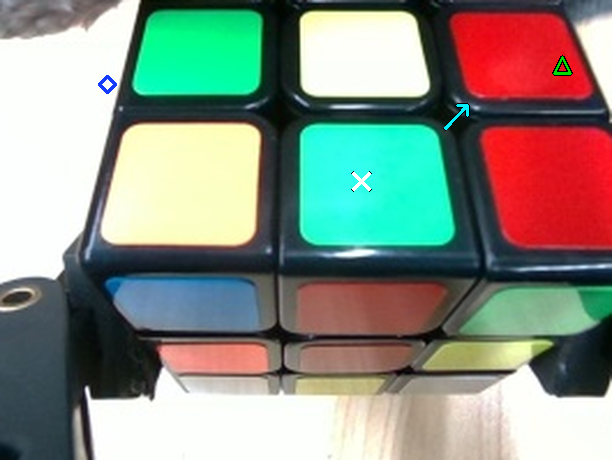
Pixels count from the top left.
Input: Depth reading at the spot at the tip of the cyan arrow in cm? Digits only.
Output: 7.1
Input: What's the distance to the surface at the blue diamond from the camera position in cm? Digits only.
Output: 20.2
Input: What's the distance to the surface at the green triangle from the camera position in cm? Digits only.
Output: 7.4
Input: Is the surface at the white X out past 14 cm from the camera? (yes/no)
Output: no
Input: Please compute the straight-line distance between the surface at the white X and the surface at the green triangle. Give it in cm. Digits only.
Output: 3.7
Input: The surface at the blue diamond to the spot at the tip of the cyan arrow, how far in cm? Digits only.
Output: 17.3
